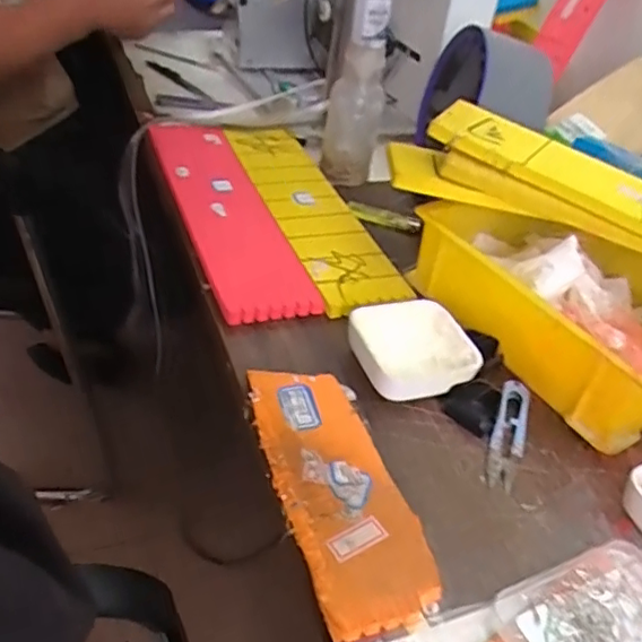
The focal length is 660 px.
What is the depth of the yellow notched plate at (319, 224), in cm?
66.2
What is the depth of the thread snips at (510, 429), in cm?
45.9
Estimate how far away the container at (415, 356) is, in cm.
49.8
